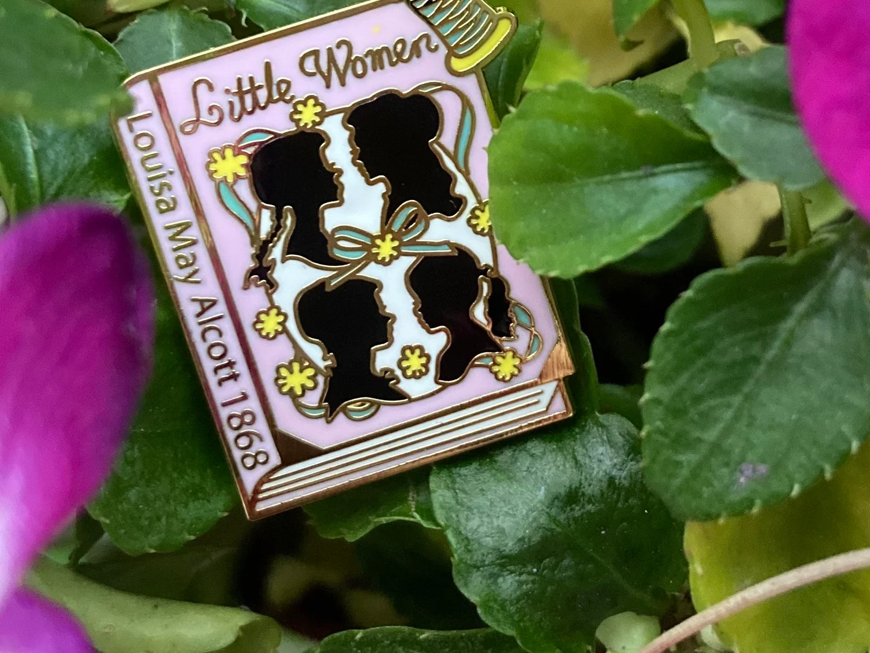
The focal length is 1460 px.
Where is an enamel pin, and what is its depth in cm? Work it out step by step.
Position in the image: (346, 238)
Edge pixels: (315, 20), (377, 477)
Apparent span = sqrt((377 - 315)^2 + (477 - 20)^2) = 461 px
Actual span ≈ 3.3 cm
Distance = focal length * actual span / apparent span = 1460 * 3.3 / 461 = 10.5 cm
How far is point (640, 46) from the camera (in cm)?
13.0
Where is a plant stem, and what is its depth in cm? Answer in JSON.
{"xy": [696, 24], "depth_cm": 10.7}
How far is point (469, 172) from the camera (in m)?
0.10
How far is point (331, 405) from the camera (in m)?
0.11
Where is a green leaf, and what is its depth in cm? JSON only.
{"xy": [822, 532], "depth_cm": 10.0}
